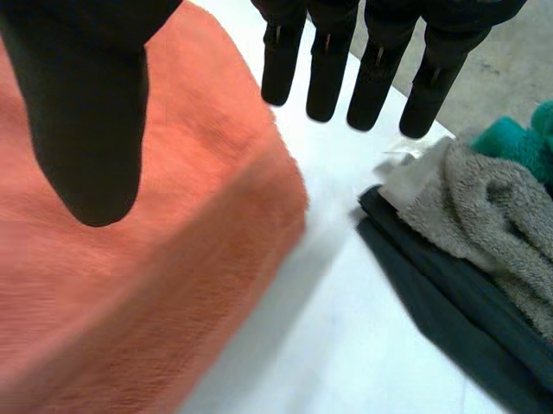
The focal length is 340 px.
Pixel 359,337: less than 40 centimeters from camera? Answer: Yes
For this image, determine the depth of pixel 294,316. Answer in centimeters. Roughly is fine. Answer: 21 centimeters
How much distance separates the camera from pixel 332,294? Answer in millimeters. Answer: 235 millimeters
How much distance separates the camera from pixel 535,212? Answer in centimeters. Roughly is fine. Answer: 20 centimeters
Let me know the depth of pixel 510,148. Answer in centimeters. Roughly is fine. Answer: 21 centimeters
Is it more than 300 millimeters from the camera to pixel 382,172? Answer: Yes
